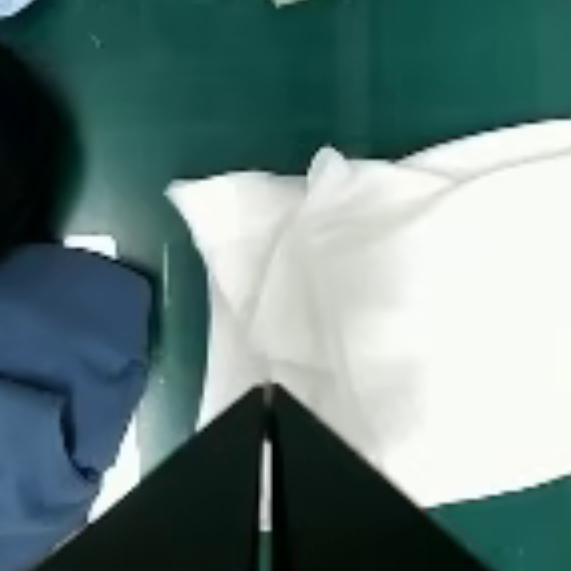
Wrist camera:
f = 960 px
Prompt: Give me the range from the camera to the spot at (x=121, y=165). (Unit: mm)
Response: Maybe 480 millimetres.

Prompt: Range to the spot at (x=185, y=393)? (Unit: mm)
Response: I'd say 479 millimetres.

Prompt: What is the depth value of the spot at (x=17, y=505)? (Unit: mm)
Response: Around 448 millimetres.

Prompt: distance camera the spot at (x=205, y=165)
(Unit: mm)
Response: Depth: 481 millimetres.

Prompt: Report the depth value at the spot at (x=25, y=285). (Unit: mm)
Response: The depth is 454 millimetres.

